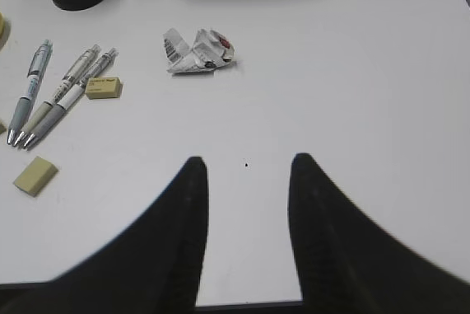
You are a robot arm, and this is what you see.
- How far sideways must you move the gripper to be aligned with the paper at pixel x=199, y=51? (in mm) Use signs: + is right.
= -50
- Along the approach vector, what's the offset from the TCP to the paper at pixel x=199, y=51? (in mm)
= 336
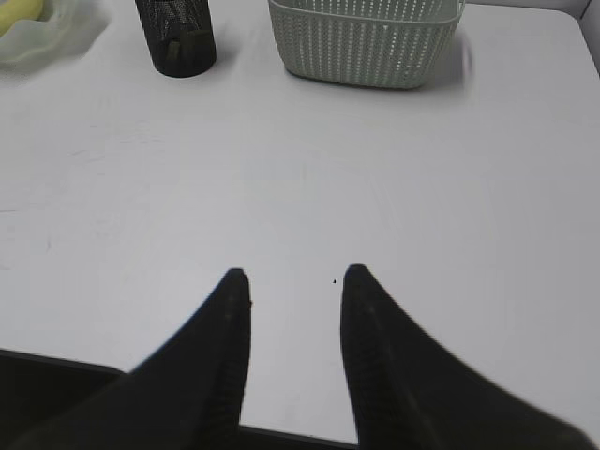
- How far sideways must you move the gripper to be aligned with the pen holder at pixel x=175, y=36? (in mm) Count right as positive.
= -122
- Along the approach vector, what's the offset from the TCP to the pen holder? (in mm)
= 430
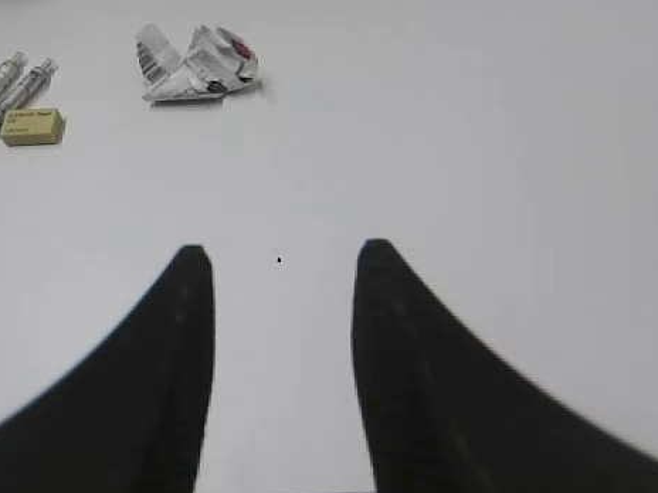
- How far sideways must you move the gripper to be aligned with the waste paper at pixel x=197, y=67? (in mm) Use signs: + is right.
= -49
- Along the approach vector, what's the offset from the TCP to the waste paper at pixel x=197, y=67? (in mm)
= 320
